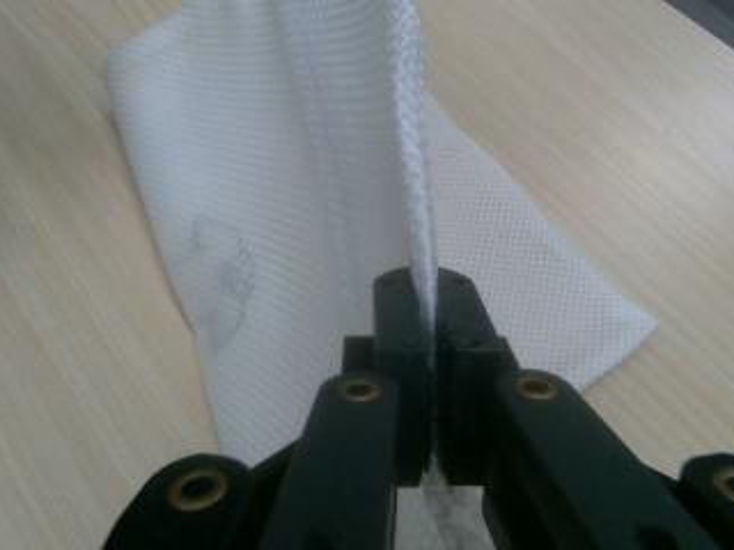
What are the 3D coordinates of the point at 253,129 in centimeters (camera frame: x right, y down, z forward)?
(-5.5, -7.0, 24.1)

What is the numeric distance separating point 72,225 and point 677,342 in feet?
1.067

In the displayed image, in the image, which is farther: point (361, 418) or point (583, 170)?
point (583, 170)

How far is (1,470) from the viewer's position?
21.7cm

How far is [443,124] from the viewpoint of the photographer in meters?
0.303

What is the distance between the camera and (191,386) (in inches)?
9.27

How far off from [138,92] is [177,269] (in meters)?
0.099

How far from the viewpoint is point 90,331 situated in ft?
0.803

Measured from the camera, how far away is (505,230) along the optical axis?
10.80 inches

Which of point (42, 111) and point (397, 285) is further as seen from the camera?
point (42, 111)

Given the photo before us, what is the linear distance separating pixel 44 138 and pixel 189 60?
10.3cm

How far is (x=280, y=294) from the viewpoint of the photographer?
22.3 centimetres

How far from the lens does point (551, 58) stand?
0.332 m

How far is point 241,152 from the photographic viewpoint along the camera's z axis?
0.244 m

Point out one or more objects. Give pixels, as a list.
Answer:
- white mesh cloth [301,195]

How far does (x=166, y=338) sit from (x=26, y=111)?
17.3cm

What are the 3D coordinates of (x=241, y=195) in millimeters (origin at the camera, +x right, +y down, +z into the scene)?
(-60, -38, 241)
